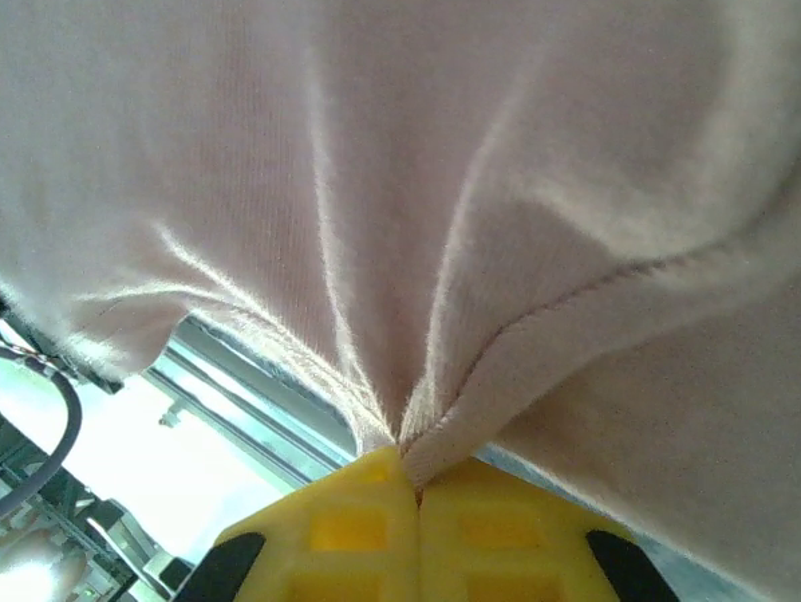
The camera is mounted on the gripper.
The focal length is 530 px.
from the fingertips, is the pink cloth near (516, 200) under 8 centimeters away
Return a boolean.
=> true
